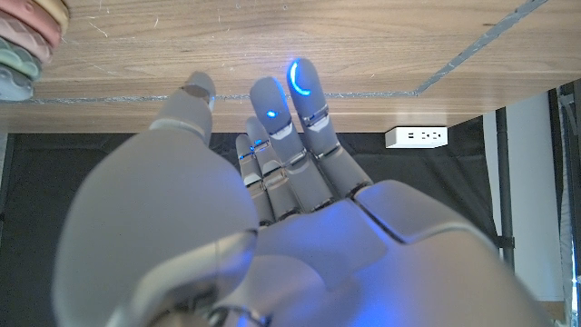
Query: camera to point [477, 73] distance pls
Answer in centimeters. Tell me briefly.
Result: The estimated depth of point [477, 73] from the camera is 29.6 cm.
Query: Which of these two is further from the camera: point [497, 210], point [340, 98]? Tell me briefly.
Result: Of the two, point [497, 210] and point [340, 98], the farther is point [497, 210].
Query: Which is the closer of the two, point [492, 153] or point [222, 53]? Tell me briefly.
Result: The nearer to the camera, of point [492, 153] and point [222, 53], is point [222, 53].
